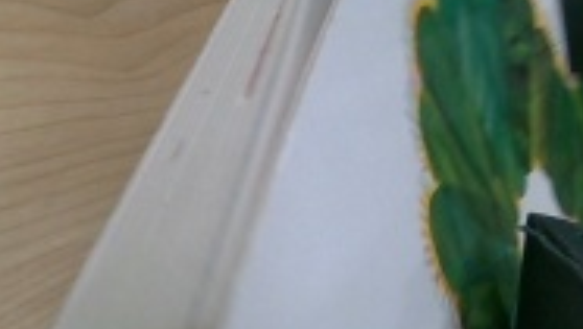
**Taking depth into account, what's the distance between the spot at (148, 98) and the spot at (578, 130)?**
119 mm

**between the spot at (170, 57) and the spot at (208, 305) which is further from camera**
The spot at (170, 57)

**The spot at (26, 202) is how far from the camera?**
155 mm

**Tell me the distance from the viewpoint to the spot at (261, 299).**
64 mm

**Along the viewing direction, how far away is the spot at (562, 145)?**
153 mm

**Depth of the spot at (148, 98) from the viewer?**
204 mm

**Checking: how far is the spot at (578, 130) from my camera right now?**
162 mm

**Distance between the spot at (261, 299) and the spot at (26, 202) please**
107 mm

